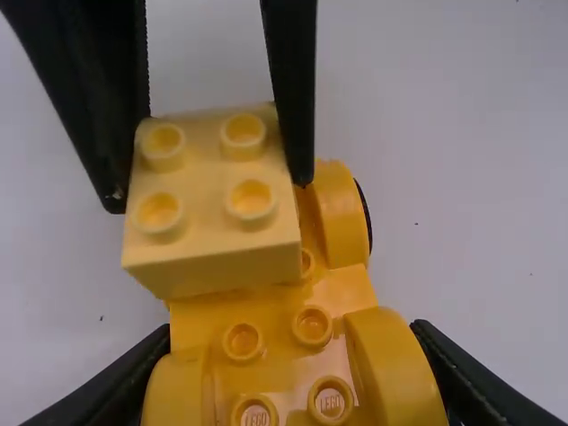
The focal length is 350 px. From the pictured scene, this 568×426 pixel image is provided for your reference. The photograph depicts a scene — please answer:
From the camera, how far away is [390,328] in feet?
0.25

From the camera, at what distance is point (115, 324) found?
107mm

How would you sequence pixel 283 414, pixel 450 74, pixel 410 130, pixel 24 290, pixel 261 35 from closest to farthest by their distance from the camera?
pixel 283 414, pixel 24 290, pixel 410 130, pixel 450 74, pixel 261 35

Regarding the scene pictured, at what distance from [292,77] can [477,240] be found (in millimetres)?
92

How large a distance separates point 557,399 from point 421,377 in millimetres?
56

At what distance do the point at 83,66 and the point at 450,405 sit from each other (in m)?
0.09

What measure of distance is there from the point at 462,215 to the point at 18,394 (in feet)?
0.49

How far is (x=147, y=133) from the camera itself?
7.4 centimetres

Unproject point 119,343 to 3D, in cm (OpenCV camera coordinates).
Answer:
(-4.8, 3.9, 10.4)

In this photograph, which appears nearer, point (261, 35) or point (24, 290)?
point (24, 290)

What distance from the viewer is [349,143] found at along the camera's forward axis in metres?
0.14

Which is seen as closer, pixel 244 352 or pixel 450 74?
pixel 244 352

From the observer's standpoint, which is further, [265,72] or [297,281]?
[265,72]

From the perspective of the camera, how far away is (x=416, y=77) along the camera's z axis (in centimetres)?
16.8

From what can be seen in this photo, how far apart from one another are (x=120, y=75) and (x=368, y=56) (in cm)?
13.8

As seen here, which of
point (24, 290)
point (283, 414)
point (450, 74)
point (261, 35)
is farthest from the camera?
point (261, 35)

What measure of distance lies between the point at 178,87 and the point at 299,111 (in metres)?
0.12

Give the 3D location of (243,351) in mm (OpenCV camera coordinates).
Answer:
(-9, 32, 80)

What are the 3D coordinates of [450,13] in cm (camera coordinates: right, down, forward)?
(9.6, -11.6, 19.9)

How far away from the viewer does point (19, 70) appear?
0.18 metres

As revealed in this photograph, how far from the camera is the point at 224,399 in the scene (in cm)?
7.5

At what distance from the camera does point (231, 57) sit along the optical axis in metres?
0.18

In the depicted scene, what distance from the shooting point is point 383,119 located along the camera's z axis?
0.15 m
